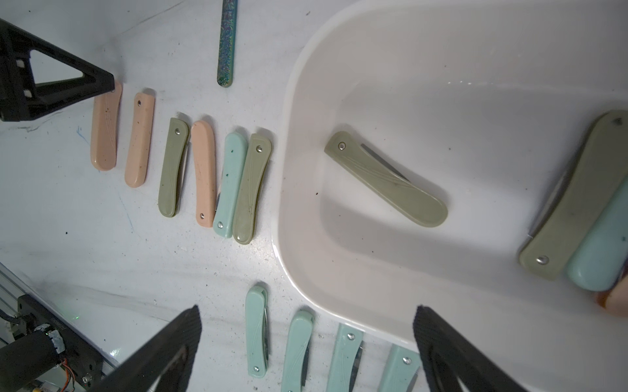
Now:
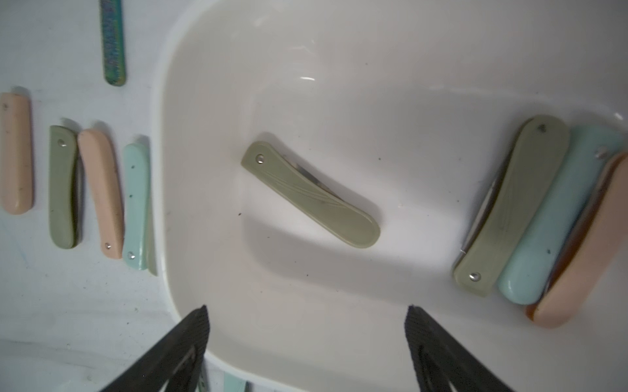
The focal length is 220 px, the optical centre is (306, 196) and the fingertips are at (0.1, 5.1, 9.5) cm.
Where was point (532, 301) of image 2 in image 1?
[603, 288]
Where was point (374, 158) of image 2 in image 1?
[445, 147]
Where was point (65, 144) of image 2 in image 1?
[180, 133]
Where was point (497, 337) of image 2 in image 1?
[564, 322]
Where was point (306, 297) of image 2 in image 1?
[373, 269]
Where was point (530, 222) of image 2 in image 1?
[603, 210]
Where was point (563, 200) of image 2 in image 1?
out of view
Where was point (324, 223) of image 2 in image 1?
[395, 203]
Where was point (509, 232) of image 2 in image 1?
[581, 218]
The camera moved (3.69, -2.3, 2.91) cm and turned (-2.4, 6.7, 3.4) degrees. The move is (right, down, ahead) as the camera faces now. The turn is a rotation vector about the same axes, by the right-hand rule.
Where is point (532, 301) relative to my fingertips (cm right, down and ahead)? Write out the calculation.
Match in image 1: (603, 288)
Lens distortion: small
Without the rotation = (603, 288) rotated by (2.4, -6.7, -3.4) degrees = (541, 252)
Shift in y = 252 - 301 = -49 px
Pixels from centre = 252 - 196 = 56 px
Depth = (focal length * move down - pixels from centre * move ahead) / shift = (220 * (-2.3) - 56 * 2.91) / (-49) = (-506 - 162.96) / (-49) = -668.96 / (-49) = 13.7 cm
Right of the camera ≈ 14.1 cm
Down from the camera ≈ 6.2 cm
Offset = (right, down, depth) - fingertips = (14.1, 6.2, 13.7) - (0.1, 5.1, 9.5) = (14.0, 1.1, 4.2) cm
Between the fingers? no
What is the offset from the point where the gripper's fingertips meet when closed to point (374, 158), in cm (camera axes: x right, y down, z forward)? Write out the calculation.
Match in image 1: (445, 147)
Lens distortion: small
Without the rotation = (445, 147) rotated by (2.4, -6.7, -3.4) degrees = (409, 134)
Shift in x = 409 - 374 = 35 px
Pixels from centre = 409 - 306 = 103 px
Depth = (focal length * move right - pixels from centre * move ahead) / shift = (220 * 3.69 - 103 * 2.91) / 35 = (811.8 - 299.73) / 35 = 512.07 / 35 = 14.6 cm
Right of the camera ≈ 4.5 cm
Down from the camera ≈ -2.3 cm
Offset = (right, down, depth) - fingertips = (4.5, -2.3, 14.6) - (0.1, 5.1, 9.5) = (4.4, -7.4, 5.1) cm
Between the fingers? no
